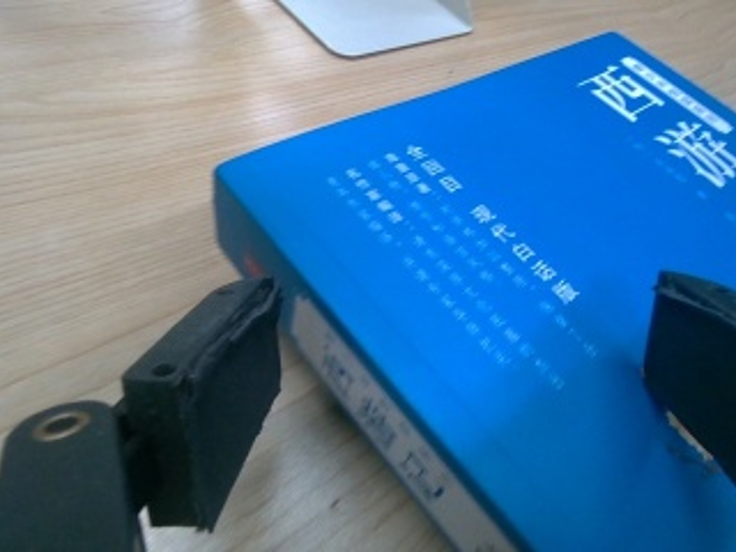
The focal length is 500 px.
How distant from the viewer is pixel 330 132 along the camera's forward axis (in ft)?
0.407

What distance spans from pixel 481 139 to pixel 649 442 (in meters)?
0.086

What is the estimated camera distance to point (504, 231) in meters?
0.114

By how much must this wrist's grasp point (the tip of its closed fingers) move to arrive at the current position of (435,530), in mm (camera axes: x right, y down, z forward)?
(-4, 53, 5)

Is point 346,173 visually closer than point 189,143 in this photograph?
Yes

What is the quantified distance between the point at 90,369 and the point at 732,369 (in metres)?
0.133

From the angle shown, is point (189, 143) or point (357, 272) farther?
point (189, 143)

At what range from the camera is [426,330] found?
0.313 feet

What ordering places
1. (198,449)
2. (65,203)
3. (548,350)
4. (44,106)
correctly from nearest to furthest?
(198,449) < (548,350) < (65,203) < (44,106)

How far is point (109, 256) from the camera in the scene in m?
0.146

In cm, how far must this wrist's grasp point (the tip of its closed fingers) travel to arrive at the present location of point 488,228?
1.9

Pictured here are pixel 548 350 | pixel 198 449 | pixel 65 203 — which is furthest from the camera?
pixel 65 203

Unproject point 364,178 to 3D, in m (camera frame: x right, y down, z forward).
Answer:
(-0.001, -0.023, 0.117)

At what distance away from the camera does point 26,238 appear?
14.5 cm

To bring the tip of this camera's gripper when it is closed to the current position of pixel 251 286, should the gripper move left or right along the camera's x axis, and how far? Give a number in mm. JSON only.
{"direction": "left", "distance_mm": 41}

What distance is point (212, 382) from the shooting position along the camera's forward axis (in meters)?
0.069

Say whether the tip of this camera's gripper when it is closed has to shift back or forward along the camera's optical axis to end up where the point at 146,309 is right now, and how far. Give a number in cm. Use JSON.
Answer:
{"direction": "forward", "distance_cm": 2.7}

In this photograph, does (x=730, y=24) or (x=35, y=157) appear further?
(x=730, y=24)

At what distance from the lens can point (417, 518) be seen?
11.7cm

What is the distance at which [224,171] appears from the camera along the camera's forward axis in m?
0.111

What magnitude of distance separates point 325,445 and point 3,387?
0.075m

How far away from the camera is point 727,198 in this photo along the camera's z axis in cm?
13.7

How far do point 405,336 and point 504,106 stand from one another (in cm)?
8.7

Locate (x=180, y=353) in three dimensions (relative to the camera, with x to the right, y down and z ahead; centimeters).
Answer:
(-2.5, 1.0, 6.8)

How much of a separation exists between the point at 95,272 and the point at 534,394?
0.393ft

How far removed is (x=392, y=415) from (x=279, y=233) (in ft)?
0.140

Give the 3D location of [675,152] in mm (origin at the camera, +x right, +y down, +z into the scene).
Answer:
(95, -38, 146)
